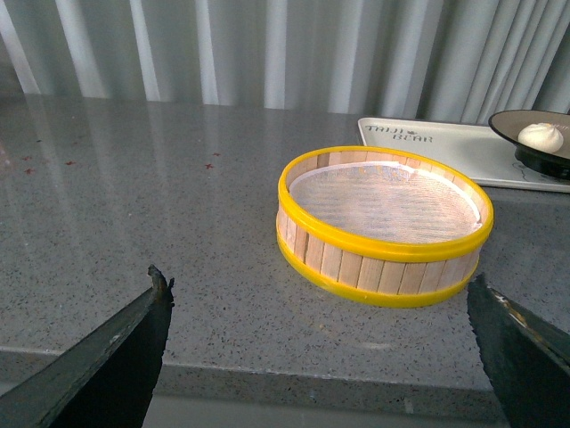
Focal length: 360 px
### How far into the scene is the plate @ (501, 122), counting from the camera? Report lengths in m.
0.606 m.

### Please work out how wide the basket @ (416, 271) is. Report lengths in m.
0.183 m.

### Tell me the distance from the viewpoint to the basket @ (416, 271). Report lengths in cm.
29.4 cm.

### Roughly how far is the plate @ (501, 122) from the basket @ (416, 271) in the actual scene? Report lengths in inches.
18.1 in.

